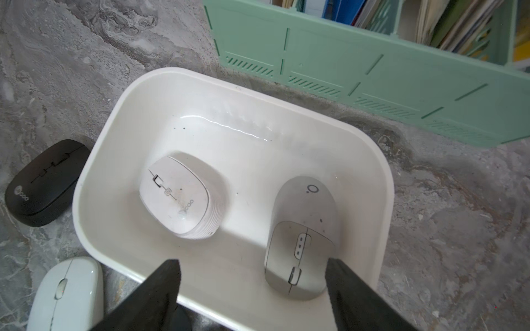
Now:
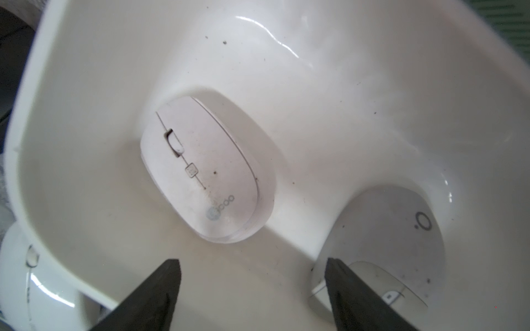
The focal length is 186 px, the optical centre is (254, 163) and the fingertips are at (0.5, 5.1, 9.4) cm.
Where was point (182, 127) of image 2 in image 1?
[162, 171]
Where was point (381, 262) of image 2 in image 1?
[291, 218]
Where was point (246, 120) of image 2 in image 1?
[201, 163]
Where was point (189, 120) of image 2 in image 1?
[166, 167]
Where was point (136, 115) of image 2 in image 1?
[137, 173]
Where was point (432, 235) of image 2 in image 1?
[318, 194]
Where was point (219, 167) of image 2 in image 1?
[183, 185]
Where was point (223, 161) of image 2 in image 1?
[185, 182]
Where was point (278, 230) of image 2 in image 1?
[234, 230]
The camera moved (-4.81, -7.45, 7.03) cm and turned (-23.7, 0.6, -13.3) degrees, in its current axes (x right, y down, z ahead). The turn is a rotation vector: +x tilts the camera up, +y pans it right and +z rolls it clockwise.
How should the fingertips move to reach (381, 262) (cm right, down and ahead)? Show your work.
In image 1: (291, 218)
Lens distortion: small
Corrected for the turn = (291, 218) rotated by (23.7, -0.6, 13.3) degrees = (283, 147)
Parallax in y = 147 − 262 = -115 px
Pixels from centre = 147 − 163 = -16 px
Depth = (focal length × move down − pixels from centre × move ahead) ÷ parallax = (186 × (-7.45) − (-16) × 7.03) ÷ (-115) = (-1385.7 − (-112.48)) ÷ (-115) = -1273.22 ÷ (-115) = 11.1 cm
Right of the camera ≈ 7.6 cm
Down from the camera ≈ 5.5 cm
Offset = (right, down, depth) − fingertips = (7.6, 5.5, 11.1) − (0.5, 5.1, 9.4) = (7.1, 0.4, 1.7) cm
If I closed now, would that point be between the fingertips? no
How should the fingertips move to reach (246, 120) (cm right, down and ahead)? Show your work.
In image 1: (201, 163)
Lens distortion: small
Corrected for the turn = (201, 163) rotated by (23.7, -0.6, 13.3) degrees = (204, 67)
Parallax in y = 67 − 120 = -53 px
Pixels from centre = 67 − 163 = -96 px
Depth = (focal length × move down − pixels from centre × move ahead) ÷ parallax = (186 × (-7.45) − (-96) × 7.03) ÷ (-53) = (-1385.7 − (-674.88)) ÷ (-53) = -710.82 ÷ (-53) = 13.4 cm
Right of the camera ≈ -0.6 cm
Down from the camera ≈ -2.9 cm
Offset = (right, down, depth) − fingertips = (-0.6, -2.9, 13.4) − (0.5, 5.1, 9.4) = (-1.1, -8.0, 4.0) cm
If I closed now, would that point be between the fingertips? no
